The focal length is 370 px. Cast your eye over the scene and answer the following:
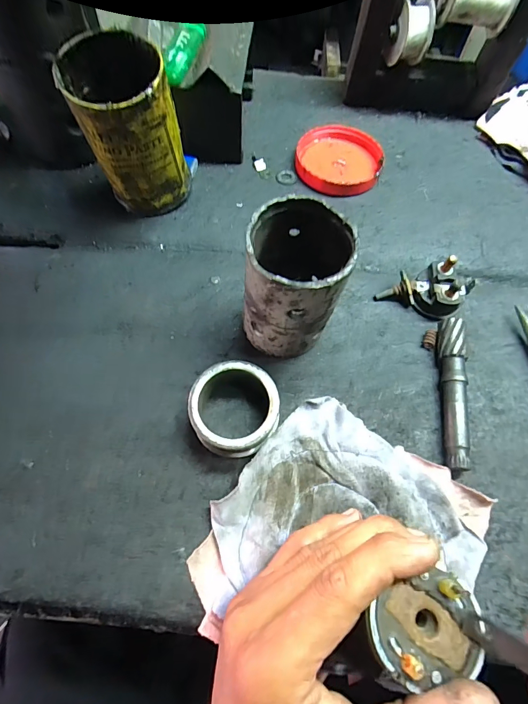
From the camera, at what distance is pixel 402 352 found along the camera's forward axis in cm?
31.0

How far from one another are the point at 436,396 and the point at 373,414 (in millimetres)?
54

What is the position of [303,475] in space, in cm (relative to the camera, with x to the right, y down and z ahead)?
(2.7, 8.5, 25.6)

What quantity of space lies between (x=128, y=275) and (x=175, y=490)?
0.189 meters

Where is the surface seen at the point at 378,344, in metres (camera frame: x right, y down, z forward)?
(0.096, -0.007, 0.313)

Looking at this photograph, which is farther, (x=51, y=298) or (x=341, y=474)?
(x=51, y=298)

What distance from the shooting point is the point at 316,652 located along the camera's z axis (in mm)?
149

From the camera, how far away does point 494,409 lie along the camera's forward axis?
0.290 meters

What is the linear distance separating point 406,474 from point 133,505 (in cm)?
19.1

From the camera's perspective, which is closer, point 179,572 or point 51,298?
point 179,572

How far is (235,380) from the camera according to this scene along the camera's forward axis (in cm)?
28.7

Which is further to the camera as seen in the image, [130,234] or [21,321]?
[130,234]

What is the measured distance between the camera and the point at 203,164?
1.271ft

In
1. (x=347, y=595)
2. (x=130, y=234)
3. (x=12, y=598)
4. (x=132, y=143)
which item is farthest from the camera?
(x=130, y=234)

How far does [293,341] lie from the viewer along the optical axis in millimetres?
273

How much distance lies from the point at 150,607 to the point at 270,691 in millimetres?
113

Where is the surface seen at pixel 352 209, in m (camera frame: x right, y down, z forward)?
(0.089, -0.143, 0.373)

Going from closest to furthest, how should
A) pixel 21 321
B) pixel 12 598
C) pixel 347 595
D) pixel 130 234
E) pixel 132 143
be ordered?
pixel 347 595
pixel 12 598
pixel 132 143
pixel 21 321
pixel 130 234

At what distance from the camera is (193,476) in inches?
10.41

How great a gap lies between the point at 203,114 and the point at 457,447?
36.2 cm

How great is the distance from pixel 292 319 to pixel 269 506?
123 mm

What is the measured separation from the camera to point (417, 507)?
9.95 inches

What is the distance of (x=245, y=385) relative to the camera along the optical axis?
0.945 feet
